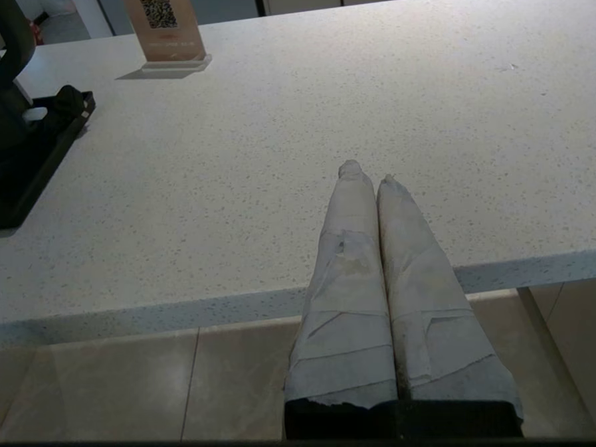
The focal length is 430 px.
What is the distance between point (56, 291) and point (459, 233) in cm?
30.4

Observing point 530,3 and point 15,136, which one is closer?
point 15,136

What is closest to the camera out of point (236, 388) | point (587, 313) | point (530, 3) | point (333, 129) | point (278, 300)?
point (278, 300)

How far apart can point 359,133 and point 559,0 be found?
17.51 inches

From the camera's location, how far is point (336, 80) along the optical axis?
1.689 ft

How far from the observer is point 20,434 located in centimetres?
119.0

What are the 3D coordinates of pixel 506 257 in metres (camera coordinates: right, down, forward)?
(0.150, 0.024, 0.293)

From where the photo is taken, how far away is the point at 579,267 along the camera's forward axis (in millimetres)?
296

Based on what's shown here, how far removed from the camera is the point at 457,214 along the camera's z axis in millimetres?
331

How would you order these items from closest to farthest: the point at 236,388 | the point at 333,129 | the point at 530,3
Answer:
the point at 333,129 < the point at 530,3 < the point at 236,388

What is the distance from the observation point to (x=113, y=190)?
0.408 m

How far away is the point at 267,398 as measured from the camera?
1.175 meters

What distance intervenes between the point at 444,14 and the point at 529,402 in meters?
0.960

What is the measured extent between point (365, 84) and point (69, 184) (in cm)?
33.1

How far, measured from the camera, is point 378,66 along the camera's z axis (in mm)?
527

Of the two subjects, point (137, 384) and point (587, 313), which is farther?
point (137, 384)

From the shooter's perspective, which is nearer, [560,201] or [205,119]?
[560,201]

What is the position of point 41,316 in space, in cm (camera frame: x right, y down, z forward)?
(-18.3, 6.7, 32.3)

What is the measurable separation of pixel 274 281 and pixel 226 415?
3.242ft

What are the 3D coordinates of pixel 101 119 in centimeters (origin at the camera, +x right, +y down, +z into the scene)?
(-22.3, -12.0, 50.8)

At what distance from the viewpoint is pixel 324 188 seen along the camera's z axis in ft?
1.230

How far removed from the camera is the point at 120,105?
0.527 m

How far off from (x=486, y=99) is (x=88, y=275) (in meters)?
0.413
